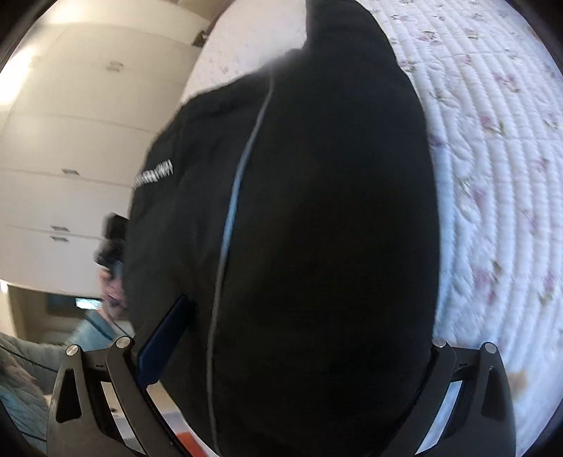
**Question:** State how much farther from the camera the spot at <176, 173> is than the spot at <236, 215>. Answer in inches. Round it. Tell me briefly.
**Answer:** About 2 inches further away.

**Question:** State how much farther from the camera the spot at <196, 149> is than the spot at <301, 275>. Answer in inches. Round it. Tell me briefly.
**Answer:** About 3 inches further away.

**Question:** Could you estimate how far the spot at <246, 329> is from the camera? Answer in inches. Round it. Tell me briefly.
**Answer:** About 4 inches from the camera.

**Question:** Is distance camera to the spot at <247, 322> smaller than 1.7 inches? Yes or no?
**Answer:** No

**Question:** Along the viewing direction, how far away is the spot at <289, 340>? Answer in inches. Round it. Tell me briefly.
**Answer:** The depth is 3 inches.

